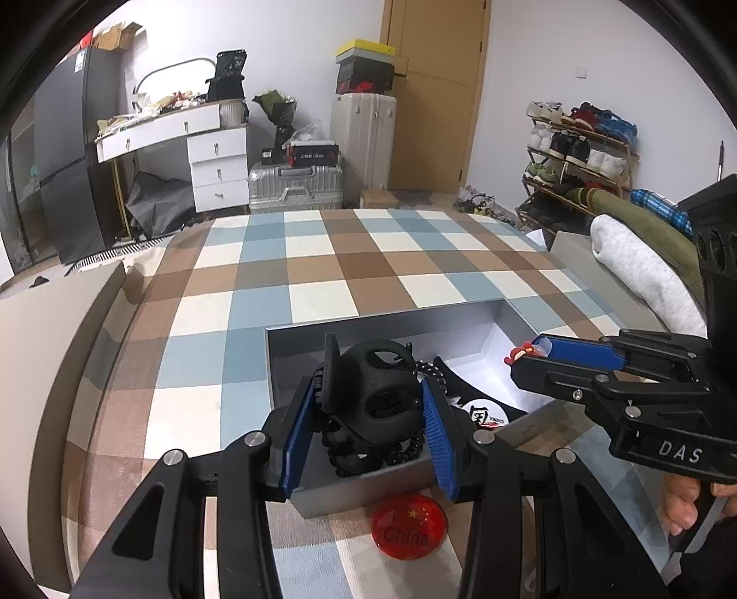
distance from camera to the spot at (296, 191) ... 127.5 centimetres
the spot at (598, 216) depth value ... 35.7 centimetres
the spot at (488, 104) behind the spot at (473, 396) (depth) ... 148.7 centimetres
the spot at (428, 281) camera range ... 34.2 centimetres
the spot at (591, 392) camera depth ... 9.2 centimetres
